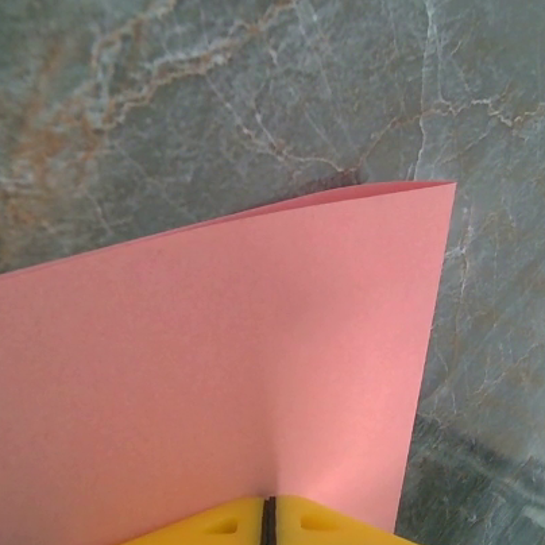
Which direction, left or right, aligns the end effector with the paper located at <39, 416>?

Left

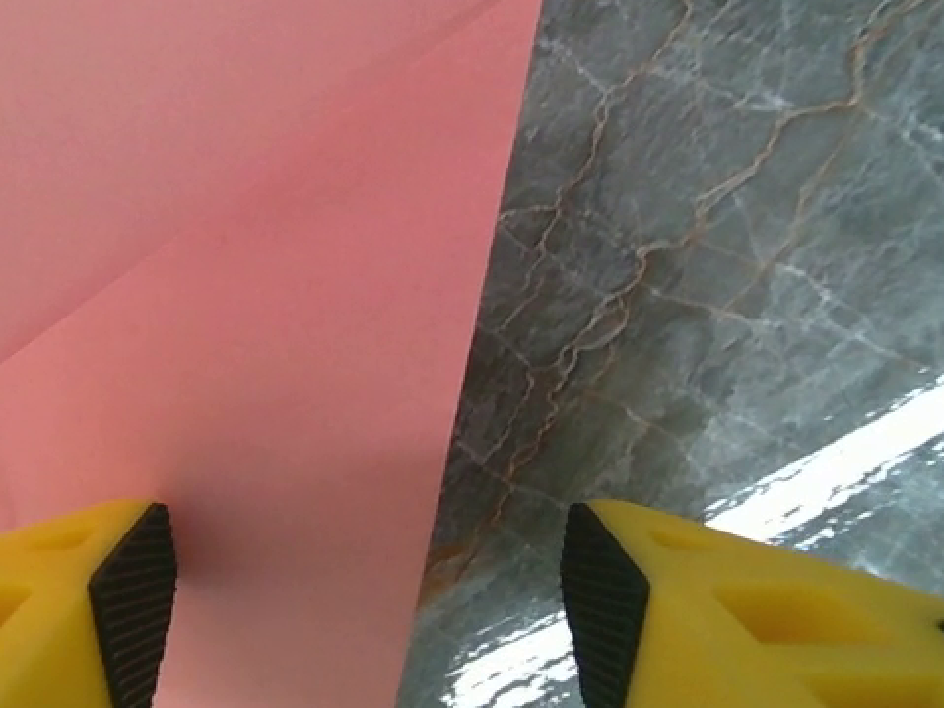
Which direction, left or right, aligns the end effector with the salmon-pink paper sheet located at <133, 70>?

Left

